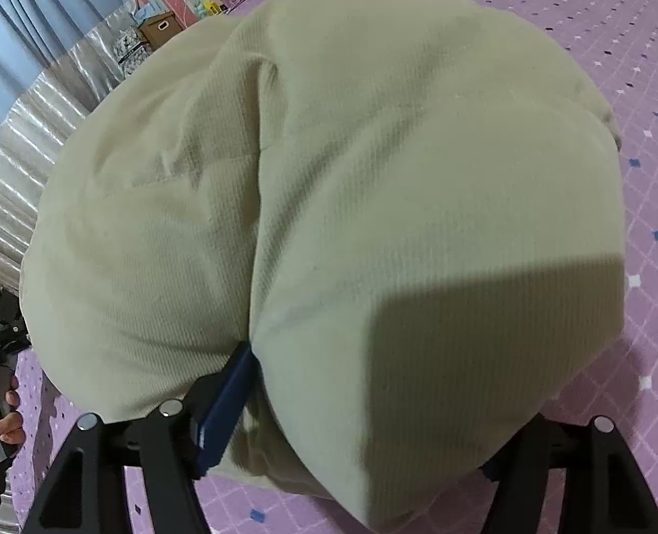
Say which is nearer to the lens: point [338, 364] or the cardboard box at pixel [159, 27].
point [338, 364]
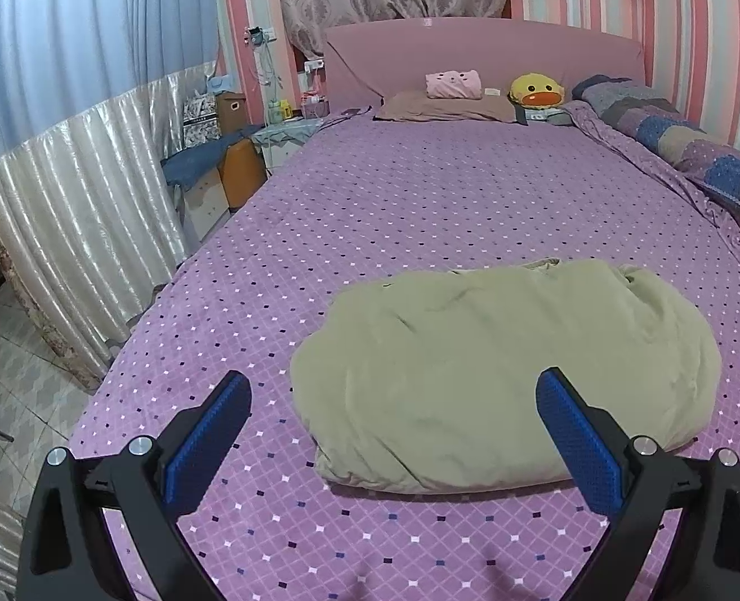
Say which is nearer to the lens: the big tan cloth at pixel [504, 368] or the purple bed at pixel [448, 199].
big tan cloth
